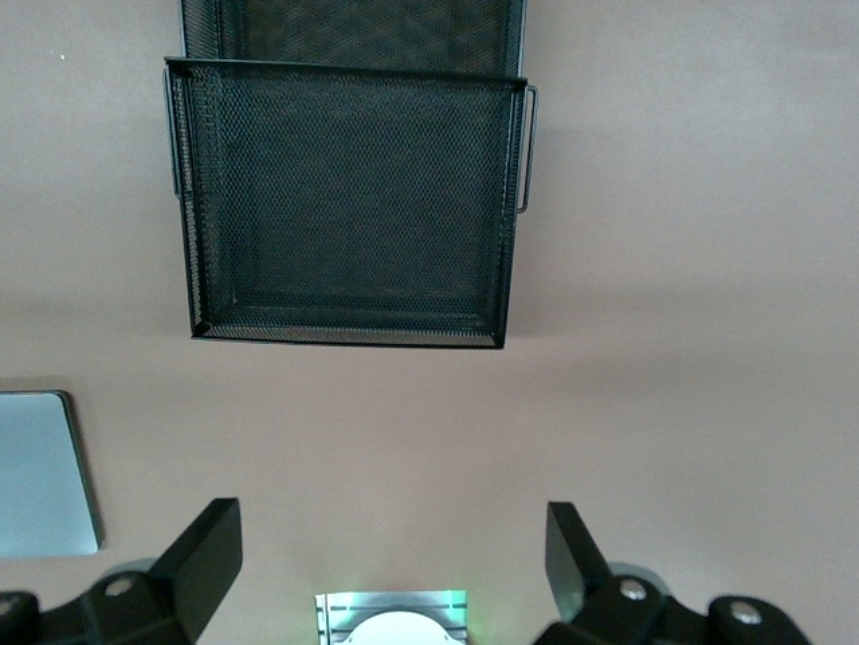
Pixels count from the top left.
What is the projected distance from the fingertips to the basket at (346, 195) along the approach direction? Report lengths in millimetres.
Approximately 295 mm.
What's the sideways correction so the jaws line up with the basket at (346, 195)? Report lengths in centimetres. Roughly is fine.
It's 6 cm to the left.
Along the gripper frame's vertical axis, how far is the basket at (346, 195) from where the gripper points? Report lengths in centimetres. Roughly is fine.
The gripper should go 14 cm up.
